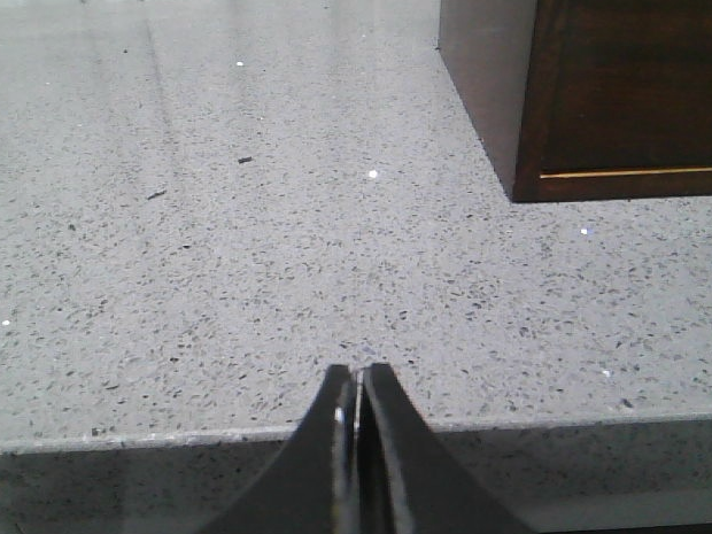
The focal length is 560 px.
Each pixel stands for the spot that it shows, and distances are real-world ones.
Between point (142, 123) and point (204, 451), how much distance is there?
26.2 cm

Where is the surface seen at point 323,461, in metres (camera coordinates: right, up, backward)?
(-0.004, -0.026, -0.078)

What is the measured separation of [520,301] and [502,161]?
0.297 feet

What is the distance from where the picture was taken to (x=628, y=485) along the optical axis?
17.9 centimetres

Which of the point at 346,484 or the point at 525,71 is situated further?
the point at 525,71

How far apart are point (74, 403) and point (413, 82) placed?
1.027 ft

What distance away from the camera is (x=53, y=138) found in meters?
0.355

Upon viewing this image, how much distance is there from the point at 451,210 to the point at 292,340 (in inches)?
4.14

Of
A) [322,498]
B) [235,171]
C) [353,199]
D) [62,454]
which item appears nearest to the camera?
[322,498]

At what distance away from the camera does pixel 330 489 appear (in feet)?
0.235

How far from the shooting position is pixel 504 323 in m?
0.201

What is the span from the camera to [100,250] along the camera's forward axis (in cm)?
25.0

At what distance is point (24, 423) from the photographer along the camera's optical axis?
178 mm

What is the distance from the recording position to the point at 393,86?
0.401 meters

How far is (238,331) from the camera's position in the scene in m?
0.205

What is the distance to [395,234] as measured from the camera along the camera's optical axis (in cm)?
24.8

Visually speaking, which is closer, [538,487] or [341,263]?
[538,487]

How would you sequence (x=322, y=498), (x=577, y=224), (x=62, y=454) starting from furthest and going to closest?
(x=577, y=224) → (x=62, y=454) → (x=322, y=498)

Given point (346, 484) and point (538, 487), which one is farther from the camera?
point (538, 487)

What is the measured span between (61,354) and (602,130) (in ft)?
0.753

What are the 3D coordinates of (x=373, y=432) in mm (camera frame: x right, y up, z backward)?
(3, -26, -89)

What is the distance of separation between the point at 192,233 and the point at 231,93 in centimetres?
18.4

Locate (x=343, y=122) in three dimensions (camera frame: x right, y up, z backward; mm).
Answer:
(-8, 91, -353)
